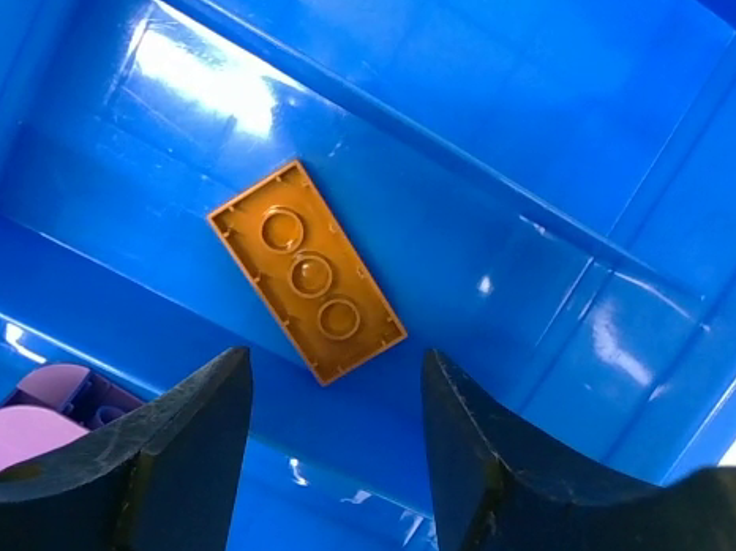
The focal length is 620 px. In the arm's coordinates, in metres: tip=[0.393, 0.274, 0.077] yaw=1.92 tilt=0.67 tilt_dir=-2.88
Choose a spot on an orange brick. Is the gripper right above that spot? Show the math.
Orange brick: pixel (307, 273)
Where the gripper would land: (329, 318)
Gap right in the image: about -0.007 m
Gap up in the image: about 0.014 m
Image right, in the arm's axes = (cos(yaw), sin(yaw)) = (cos(1.92), sin(1.92)) = (-0.342, 0.940)
Image up, in the arm's axes = (-sin(yaw), cos(yaw)) = (-0.940, -0.342)
Move = gap right * image right + gap up * image up = -0.007 * (-0.342, 0.940) + 0.014 * (-0.940, -0.342) = (-0.011, -0.011) m
Target = tip + move = (0.393, 0.274) + (-0.011, -0.011) = (0.382, 0.263) m
Distance to move = sqrt((-0.011)^2 + (-0.011)^2) = 0.016 m
Lined up (within 0.02 m)? 0.016 < 0.02, so yes
